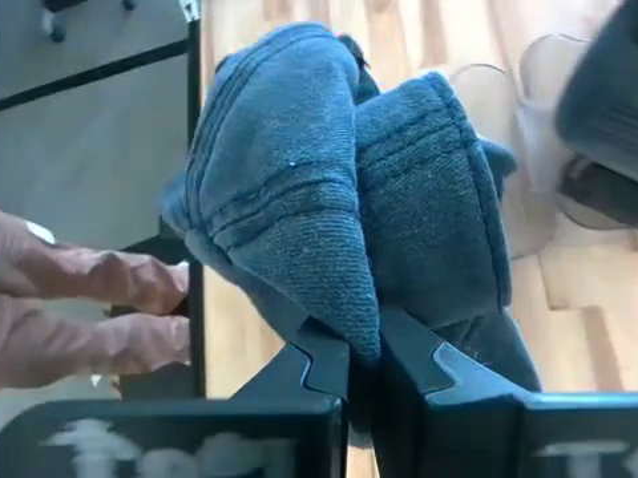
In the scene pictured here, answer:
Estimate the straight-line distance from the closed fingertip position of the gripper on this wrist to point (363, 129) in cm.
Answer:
4.7

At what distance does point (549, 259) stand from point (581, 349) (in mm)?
85

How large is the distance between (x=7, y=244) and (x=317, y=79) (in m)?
0.85

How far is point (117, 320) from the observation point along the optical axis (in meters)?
1.06

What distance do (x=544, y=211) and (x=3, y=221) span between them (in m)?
0.86

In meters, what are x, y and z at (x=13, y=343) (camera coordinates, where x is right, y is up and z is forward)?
(-0.521, -0.178, 0.732)

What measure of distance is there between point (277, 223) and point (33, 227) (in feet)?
3.04

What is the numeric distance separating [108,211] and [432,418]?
1.78 meters

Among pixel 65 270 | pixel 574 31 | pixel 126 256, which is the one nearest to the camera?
pixel 574 31

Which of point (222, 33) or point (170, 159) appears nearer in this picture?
point (222, 33)

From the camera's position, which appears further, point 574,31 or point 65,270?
point 65,270

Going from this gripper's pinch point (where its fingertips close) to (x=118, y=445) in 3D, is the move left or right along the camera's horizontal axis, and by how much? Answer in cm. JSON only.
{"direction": "left", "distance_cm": 2.7}

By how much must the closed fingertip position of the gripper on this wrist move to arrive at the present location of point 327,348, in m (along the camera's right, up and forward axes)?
(-0.010, 0.001, -0.037)

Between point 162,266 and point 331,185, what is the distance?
1238mm

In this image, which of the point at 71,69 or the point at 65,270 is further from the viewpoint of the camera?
the point at 71,69

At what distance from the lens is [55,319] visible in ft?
2.81

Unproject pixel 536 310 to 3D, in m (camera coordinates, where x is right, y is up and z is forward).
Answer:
(0.202, -0.066, 0.399)

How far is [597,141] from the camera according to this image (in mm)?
289

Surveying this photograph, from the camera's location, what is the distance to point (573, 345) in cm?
38.3

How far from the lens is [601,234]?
15.65 inches

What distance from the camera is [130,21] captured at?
1.87 metres

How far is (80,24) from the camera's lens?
6.491 ft

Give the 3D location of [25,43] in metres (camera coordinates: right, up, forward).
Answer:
(-1.416, 0.947, 2.075)

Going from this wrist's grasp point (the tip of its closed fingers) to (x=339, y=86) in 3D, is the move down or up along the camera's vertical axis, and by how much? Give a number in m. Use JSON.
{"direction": "up", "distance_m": 0.057}

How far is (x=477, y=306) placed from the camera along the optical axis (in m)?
0.12

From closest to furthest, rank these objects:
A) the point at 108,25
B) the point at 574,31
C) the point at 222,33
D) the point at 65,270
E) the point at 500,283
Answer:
1. the point at 500,283
2. the point at 574,31
3. the point at 222,33
4. the point at 65,270
5. the point at 108,25

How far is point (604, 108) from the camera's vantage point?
294mm
